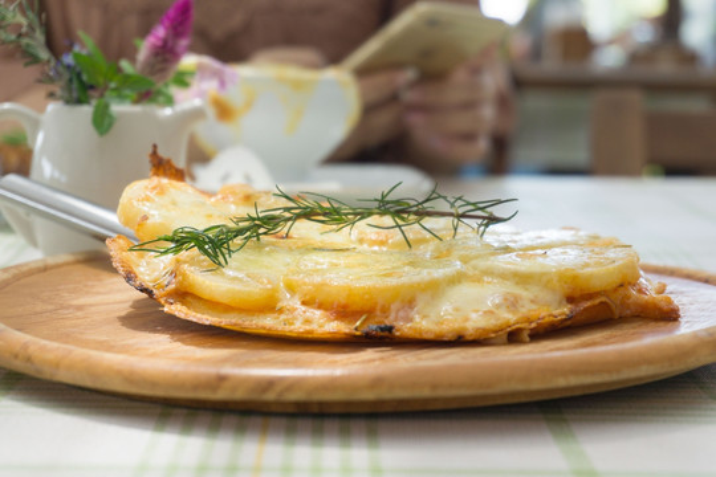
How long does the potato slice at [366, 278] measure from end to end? 2.1 inches
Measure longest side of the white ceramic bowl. 4.0 inches
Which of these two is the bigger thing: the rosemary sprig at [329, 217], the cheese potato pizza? the cheese potato pizza
